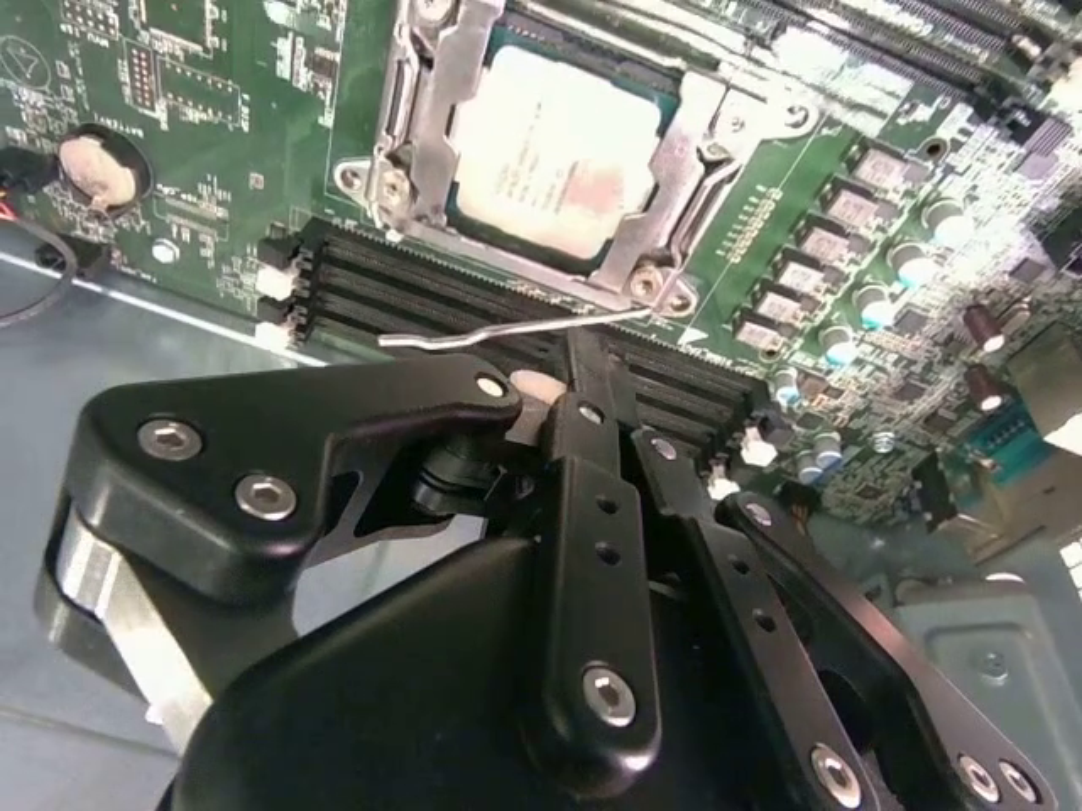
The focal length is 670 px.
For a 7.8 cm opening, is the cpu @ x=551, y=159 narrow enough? Yes.
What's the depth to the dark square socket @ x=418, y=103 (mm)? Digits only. 155
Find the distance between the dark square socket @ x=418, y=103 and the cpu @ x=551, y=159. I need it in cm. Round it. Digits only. 3
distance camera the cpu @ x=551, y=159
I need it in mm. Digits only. 158
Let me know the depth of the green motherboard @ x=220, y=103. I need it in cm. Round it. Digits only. 17
